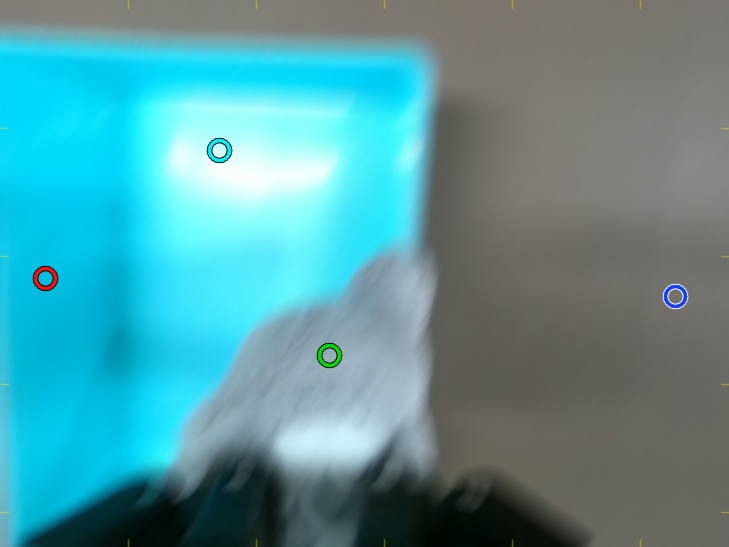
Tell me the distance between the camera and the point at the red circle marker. 32.3 centimeters.
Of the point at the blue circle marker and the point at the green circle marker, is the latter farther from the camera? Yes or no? No
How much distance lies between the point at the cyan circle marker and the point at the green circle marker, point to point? About 25.6 centimeters apart.
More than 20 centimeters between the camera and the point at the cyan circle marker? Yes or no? Yes
